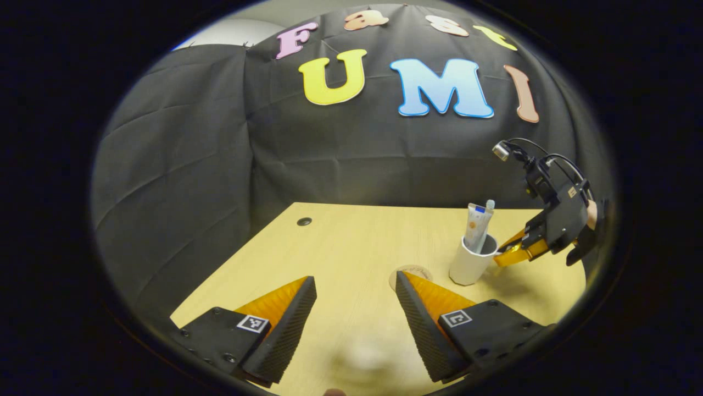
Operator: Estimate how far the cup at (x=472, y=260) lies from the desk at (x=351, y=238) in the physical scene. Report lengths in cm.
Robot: around 31.6 cm
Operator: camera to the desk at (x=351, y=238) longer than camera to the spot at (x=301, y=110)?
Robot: no
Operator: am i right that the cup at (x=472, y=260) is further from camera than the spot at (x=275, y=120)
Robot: no
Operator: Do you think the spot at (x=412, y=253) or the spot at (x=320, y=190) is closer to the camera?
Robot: the spot at (x=412, y=253)
